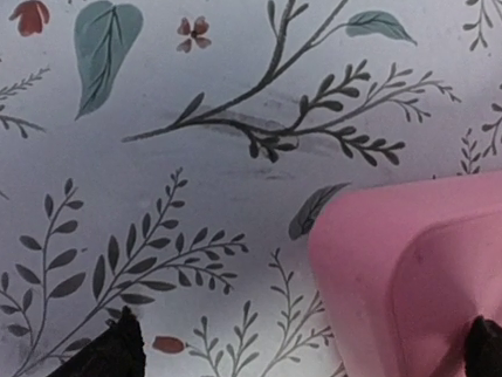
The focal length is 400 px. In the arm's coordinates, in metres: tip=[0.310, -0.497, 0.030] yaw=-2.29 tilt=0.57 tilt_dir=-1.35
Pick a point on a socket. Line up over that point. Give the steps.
Socket: pixel (459, 278)
Where the gripper would land: (275, 309)
Offset right in the picture ≈ 0.030 m
Offset up in the picture ≈ 0.020 m
Picture right, in the arm's axes = (cos(yaw), sin(yaw)) = (cos(-2.29), sin(-2.29)) = (-0.659, -0.752)
Picture up, in the arm's axes = (-sin(yaw), cos(yaw)) = (0.752, -0.659)
Move = offset right × picture right + offset up × picture up = 0.030 × (-0.659, -0.752) + 0.020 × (0.752, -0.659) = (-0.005, -0.036) m
Goal = tip + move = (0.310, -0.497) + (-0.005, -0.036) = (0.305, -0.533) m
Length of the move = √((-0.005)² + (-0.036)²) = 0.036 m
Lined up already (within 0.02 m)? 0.036 ≥ 0.02, so no
